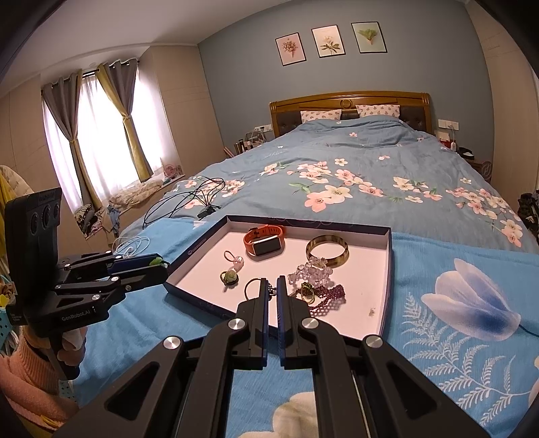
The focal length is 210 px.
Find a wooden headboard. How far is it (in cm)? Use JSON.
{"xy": [414, 105], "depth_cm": 134.1}
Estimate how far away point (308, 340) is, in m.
0.073
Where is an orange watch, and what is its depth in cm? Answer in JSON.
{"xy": [266, 239], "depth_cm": 31.1}
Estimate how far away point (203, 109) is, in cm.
240.3
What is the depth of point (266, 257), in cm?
31.4
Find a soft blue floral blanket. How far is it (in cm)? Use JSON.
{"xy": [354, 186], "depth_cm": 62.1}
